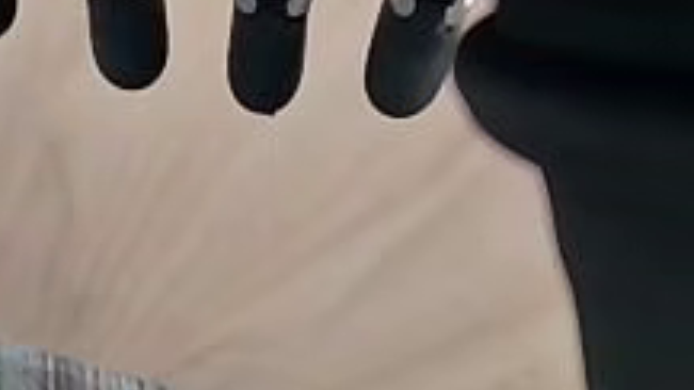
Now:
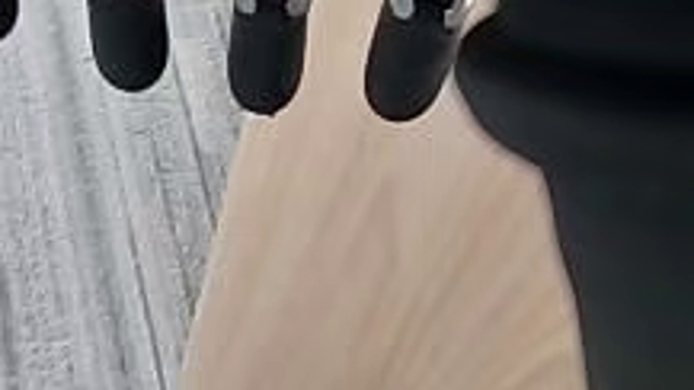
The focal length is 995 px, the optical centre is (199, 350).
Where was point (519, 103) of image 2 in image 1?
on the gripper
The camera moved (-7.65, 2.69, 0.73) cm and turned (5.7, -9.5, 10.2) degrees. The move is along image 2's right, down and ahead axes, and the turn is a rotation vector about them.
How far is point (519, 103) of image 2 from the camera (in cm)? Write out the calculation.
Match in image 1: it moves with the camera, so can't triangulate
Depth ≈ 6.7 cm
